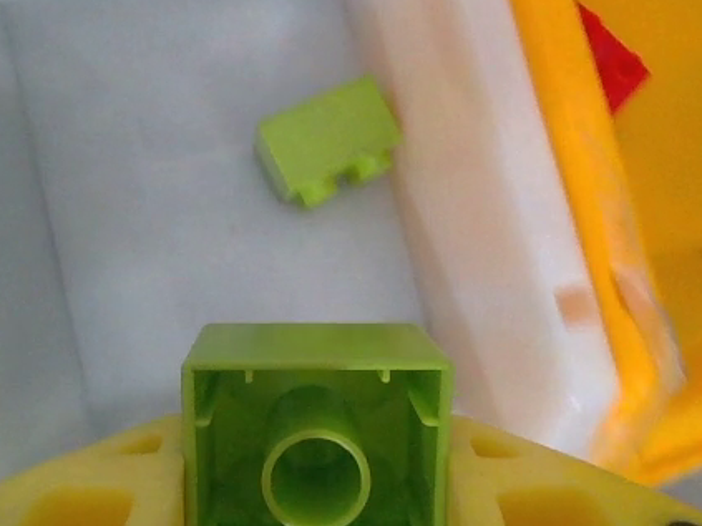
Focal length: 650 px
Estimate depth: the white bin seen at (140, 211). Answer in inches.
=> 7.2 in
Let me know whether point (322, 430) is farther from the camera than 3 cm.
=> Yes
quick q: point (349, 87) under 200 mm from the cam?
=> Yes
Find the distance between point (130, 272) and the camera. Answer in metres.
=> 0.181 m
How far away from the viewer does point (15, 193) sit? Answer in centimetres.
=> 15.3 cm
